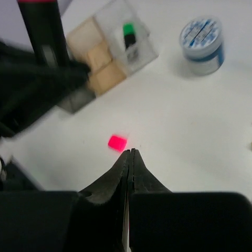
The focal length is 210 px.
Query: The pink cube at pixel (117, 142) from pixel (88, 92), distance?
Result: 12.6 centimetres
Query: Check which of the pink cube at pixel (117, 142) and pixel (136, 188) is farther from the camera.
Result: The pink cube at pixel (117, 142)
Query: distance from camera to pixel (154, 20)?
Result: 48.0 centimetres
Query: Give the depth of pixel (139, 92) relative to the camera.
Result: 42.9 centimetres
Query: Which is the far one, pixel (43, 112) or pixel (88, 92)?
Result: Pixel (88, 92)
